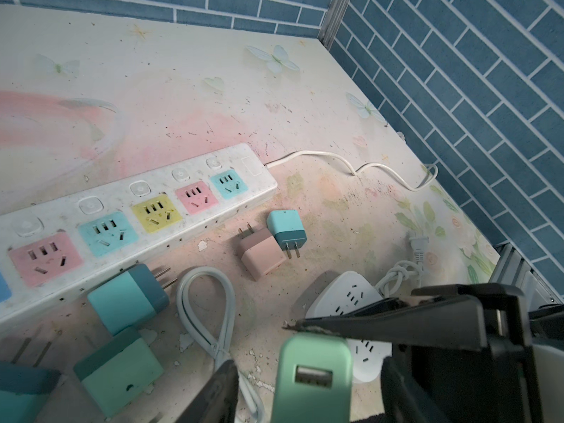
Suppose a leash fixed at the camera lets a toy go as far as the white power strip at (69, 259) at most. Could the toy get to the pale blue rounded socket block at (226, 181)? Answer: no
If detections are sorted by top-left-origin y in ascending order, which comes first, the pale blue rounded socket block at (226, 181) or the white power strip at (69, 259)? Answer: the pale blue rounded socket block
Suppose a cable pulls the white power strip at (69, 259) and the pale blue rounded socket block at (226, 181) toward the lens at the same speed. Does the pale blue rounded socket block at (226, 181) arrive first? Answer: no
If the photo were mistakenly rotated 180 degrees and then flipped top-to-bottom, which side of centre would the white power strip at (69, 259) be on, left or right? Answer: right
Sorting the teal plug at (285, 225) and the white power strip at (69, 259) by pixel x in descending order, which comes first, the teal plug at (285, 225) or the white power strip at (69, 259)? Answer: the teal plug
